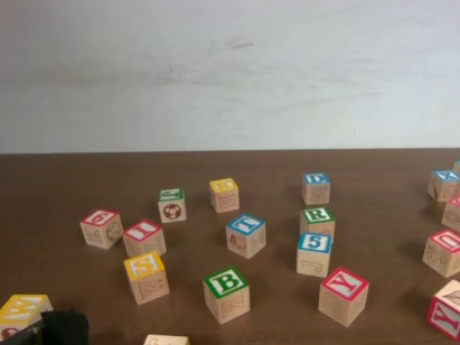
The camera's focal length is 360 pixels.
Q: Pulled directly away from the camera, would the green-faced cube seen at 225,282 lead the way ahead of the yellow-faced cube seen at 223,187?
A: no
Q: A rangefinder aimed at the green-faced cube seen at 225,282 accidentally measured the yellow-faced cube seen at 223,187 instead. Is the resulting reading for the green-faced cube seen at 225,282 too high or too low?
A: too high
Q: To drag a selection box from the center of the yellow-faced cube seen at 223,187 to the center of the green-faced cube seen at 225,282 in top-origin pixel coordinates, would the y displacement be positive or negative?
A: positive
